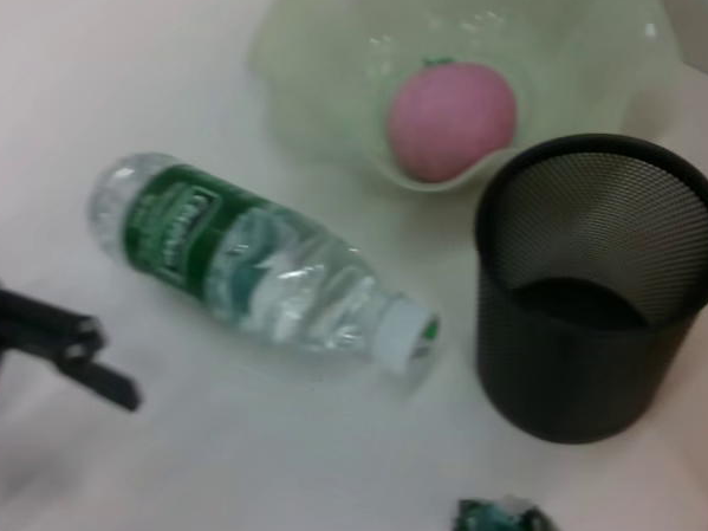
Can you measure the point at (x=51, y=497) to the point at (x=350, y=416)? Give it in m.
~0.136 m
closer one? the point at (x=51, y=497) / the point at (x=37, y=207)
the point at (x=51, y=497)
At what distance from the camera does the point at (x=350, y=416) appear? Give it in m.
~0.321 m
How big is the depth gap between the point at (x=292, y=168) and the point at (x=621, y=349)? Give it in m.
~0.189 m
Which is at less depth: the point at (x=222, y=376) or the point at (x=404, y=362)?
the point at (x=404, y=362)
